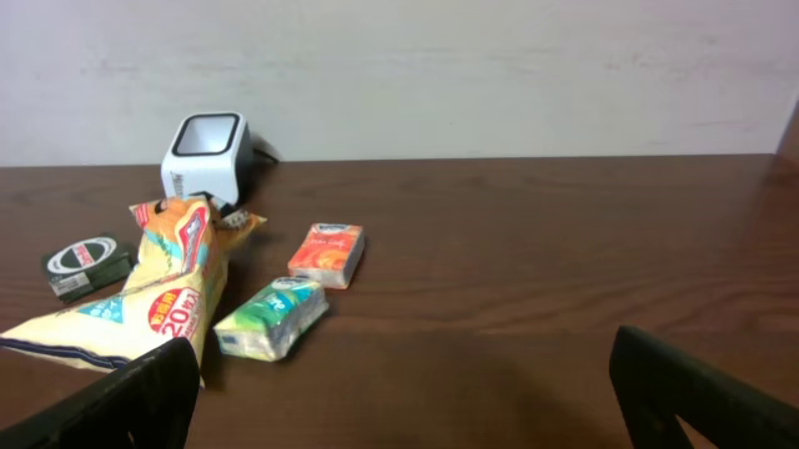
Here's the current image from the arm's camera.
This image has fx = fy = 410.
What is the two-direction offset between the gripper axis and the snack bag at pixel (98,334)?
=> left by 19.3 cm, then down by 10.2 cm
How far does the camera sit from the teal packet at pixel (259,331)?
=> about 28.0 cm
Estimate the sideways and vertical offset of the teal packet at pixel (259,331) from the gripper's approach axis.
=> left by 9.6 cm, then down by 11.3 cm
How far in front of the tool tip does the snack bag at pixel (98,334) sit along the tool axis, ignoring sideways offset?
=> about 13.2 cm
